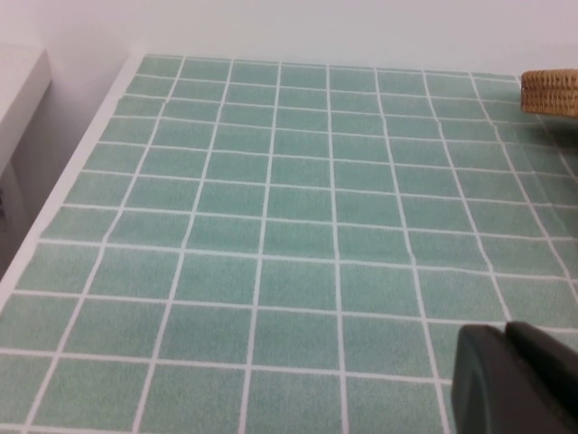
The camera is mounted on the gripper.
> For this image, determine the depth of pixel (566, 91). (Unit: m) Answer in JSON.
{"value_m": 0.476}
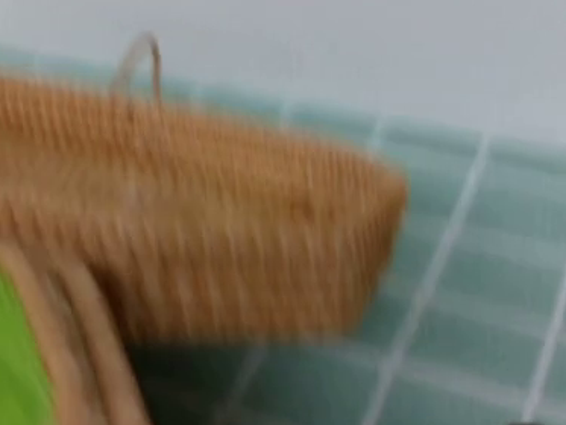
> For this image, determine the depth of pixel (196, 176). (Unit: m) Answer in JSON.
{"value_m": 0.353}
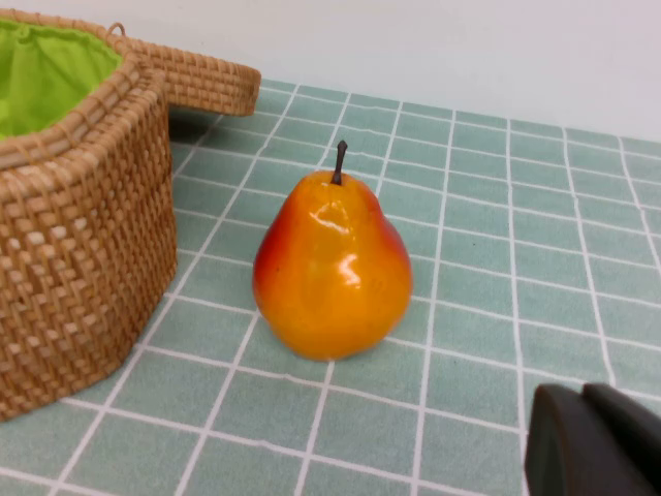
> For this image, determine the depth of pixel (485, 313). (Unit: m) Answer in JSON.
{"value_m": 0.339}
